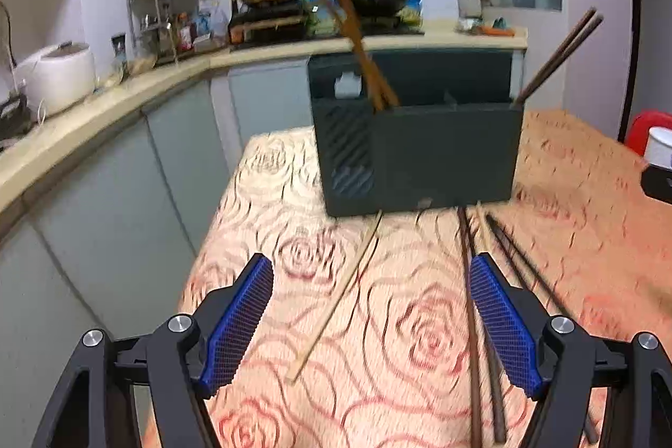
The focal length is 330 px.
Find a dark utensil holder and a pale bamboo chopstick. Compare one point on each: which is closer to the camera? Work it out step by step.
Dark utensil holder: at (447, 148), depth ≈ 31.2 cm
Pale bamboo chopstick: at (346, 278), depth ≈ 26.8 cm
Comparison: 26.8 < 31.2
Closer to the camera: pale bamboo chopstick
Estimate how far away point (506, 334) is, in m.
0.080
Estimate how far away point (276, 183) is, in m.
0.422
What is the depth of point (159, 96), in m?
0.748
